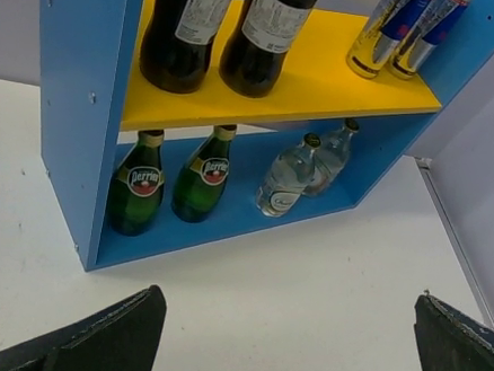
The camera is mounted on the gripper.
1. Can you see if the cola bottle @ (x=279, y=3) is left of the fingertips?
Yep
2. Estimate the distance between the camera and the cola bottle @ (x=279, y=3). In centimeters, please. Reply in plain English.
39cm, roughly.
